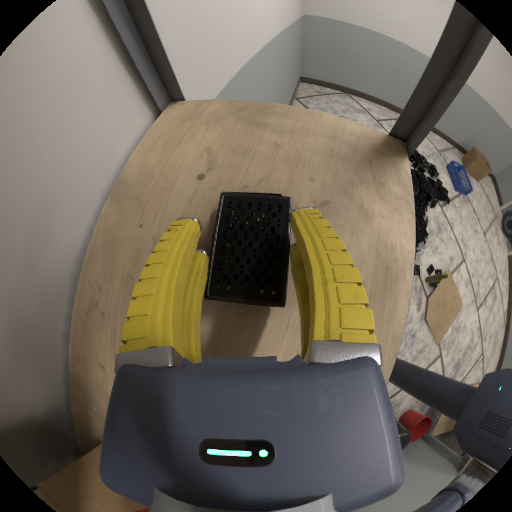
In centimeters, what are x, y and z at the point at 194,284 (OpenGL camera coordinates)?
(-4.1, -1.9, -12.6)

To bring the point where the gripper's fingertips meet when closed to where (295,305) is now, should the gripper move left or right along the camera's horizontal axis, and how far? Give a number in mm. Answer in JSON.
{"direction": "right", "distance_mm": 46}

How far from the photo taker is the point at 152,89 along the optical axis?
0.22m

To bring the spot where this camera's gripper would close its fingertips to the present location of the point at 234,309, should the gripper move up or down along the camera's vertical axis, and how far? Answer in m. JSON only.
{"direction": "down", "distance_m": 0.065}

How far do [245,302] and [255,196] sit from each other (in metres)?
0.09

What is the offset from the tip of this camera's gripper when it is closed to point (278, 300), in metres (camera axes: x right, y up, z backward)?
(0.024, -0.046, 0.000)

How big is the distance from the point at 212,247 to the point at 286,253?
6.0 centimetres

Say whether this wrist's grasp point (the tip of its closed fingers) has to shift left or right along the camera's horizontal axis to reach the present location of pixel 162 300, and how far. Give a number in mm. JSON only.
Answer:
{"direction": "left", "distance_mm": 34}

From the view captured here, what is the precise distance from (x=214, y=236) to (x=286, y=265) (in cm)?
6.3

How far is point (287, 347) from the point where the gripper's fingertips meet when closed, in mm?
113

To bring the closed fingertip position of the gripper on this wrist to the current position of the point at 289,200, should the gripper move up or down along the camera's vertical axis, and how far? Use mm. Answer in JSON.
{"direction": "up", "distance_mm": 37}

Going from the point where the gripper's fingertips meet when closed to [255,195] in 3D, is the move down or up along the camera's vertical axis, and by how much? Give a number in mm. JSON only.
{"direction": "up", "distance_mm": 42}

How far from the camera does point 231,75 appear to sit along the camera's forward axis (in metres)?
0.46

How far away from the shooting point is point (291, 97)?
171.0 centimetres

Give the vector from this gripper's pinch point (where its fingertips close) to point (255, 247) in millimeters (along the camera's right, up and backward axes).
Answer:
(7, -5, -10)

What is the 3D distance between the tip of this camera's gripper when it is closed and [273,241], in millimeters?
24

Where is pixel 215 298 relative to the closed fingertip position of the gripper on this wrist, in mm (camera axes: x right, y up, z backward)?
(-24, -45, -1)

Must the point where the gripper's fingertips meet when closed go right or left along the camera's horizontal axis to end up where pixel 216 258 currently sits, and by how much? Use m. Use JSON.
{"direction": "left", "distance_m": 0.025}

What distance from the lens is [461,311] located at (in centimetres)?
117.8

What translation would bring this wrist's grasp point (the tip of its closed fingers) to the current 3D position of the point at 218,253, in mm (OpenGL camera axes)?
(-23, -10, -10)
